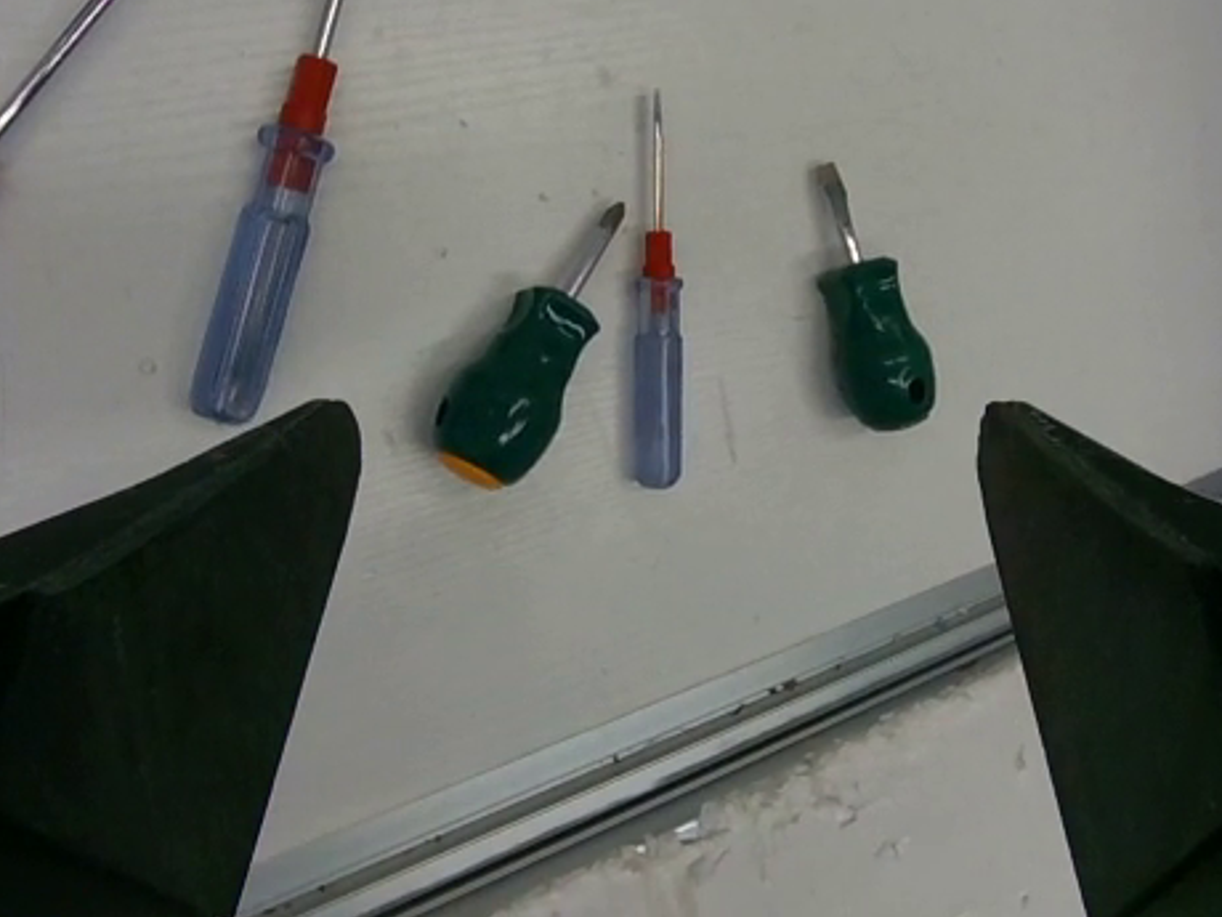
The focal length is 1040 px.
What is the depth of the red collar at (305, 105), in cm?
28.4
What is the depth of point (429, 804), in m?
0.315
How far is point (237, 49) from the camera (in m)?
0.282
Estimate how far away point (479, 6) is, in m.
0.312
